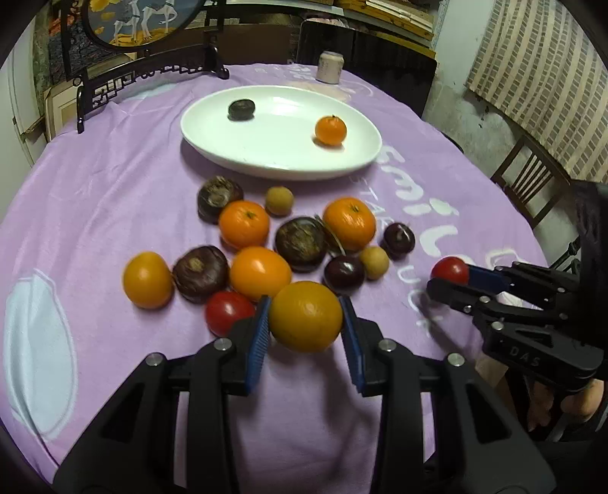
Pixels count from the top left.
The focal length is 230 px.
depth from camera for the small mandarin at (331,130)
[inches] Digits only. 10.1
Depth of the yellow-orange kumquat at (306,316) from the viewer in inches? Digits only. 3.8
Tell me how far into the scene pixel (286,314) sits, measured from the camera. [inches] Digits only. 3.9
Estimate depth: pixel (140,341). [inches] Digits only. 4.6
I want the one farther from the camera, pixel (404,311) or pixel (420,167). pixel (420,167)
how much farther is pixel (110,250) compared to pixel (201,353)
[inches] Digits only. 3.0
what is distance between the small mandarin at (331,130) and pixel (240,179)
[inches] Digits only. 4.9
